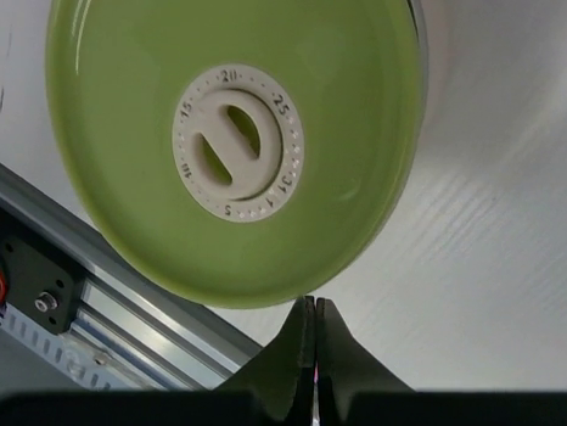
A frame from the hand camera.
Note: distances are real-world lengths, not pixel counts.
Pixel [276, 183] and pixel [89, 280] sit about 22.5 cm from each other.
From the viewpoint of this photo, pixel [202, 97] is 13.4 cm away.
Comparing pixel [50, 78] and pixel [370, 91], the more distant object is pixel [50, 78].
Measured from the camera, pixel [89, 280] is 31.1 cm away.
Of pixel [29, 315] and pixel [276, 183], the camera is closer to pixel [276, 183].
